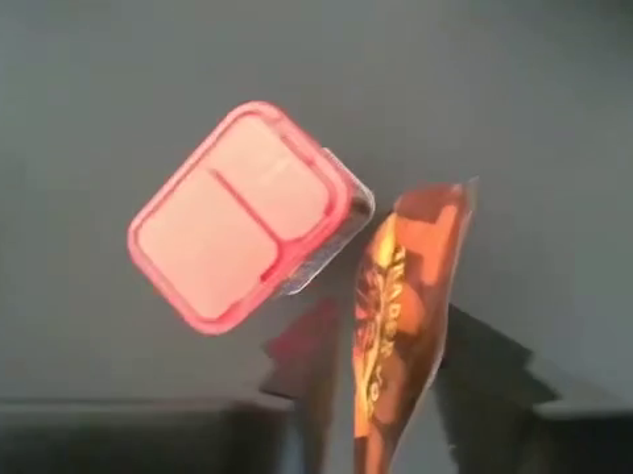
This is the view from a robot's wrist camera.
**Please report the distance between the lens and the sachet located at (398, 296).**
9.2 cm

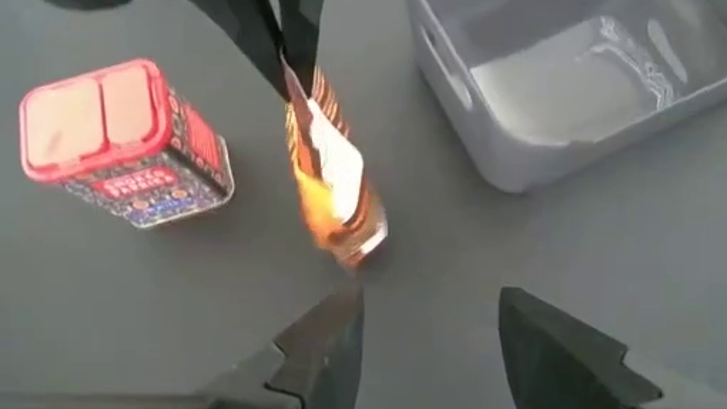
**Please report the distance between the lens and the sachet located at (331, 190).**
19.3 cm

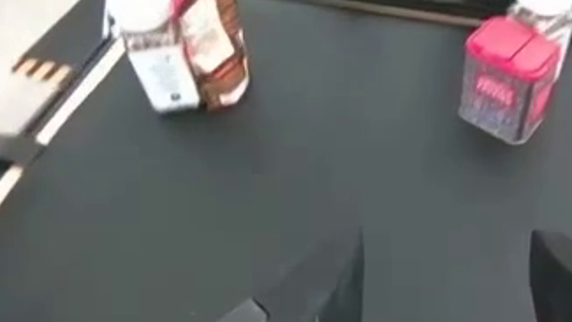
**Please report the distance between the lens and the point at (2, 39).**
206.2 cm

